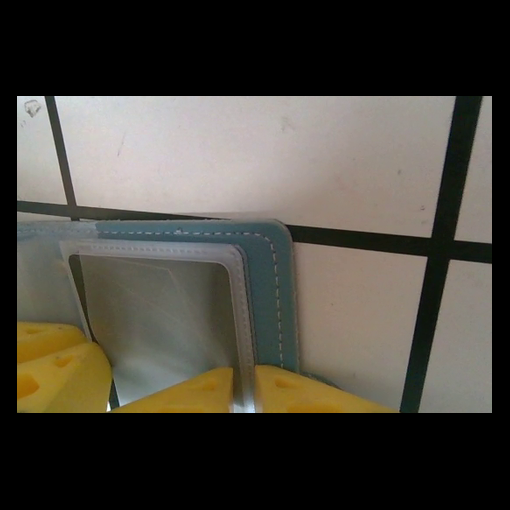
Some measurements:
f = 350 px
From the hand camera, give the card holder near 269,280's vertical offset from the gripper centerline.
Up 3 cm
